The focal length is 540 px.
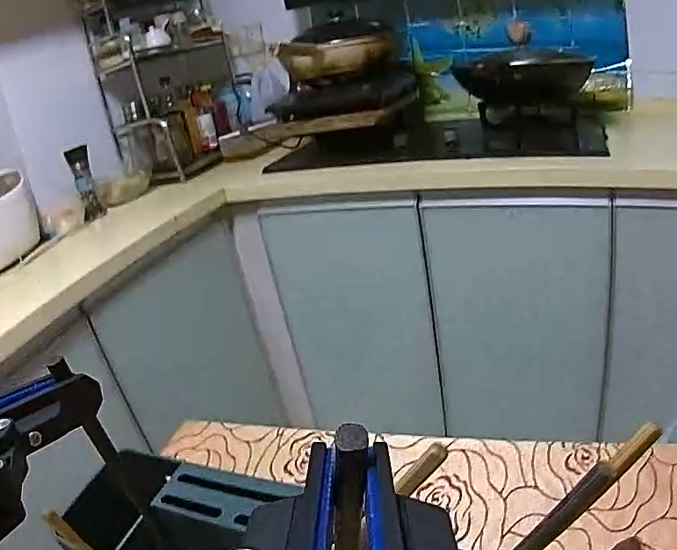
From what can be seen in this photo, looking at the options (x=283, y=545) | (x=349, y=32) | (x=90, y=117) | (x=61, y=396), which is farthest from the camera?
(x=90, y=117)

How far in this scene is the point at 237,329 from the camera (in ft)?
4.079

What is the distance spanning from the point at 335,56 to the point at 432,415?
2.799 feet

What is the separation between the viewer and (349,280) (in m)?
1.157

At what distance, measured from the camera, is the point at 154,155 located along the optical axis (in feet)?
4.401

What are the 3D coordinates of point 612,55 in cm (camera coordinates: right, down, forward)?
(69.8, -58.5, 119.2)

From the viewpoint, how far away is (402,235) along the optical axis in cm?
106.0

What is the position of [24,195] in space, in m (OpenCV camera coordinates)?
(-0.676, -0.186, 1.020)

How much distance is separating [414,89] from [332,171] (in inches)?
16.95

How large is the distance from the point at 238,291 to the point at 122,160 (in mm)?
520

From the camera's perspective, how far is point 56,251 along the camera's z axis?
1.020m

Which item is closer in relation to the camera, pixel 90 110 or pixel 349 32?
pixel 349 32

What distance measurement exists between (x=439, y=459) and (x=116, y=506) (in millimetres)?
226

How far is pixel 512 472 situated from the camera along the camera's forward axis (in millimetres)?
429

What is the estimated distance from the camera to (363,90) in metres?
1.121

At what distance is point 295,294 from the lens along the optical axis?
123.6 cm

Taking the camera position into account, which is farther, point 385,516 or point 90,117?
point 90,117

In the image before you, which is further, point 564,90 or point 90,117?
point 90,117

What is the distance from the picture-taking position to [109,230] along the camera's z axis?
106.4 cm

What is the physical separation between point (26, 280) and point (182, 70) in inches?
32.18

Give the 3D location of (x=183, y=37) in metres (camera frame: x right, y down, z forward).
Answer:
(-0.436, -0.679, 1.384)

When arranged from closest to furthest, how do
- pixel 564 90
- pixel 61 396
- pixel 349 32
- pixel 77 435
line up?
pixel 61 396
pixel 77 435
pixel 564 90
pixel 349 32

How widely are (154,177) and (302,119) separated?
1.454 ft
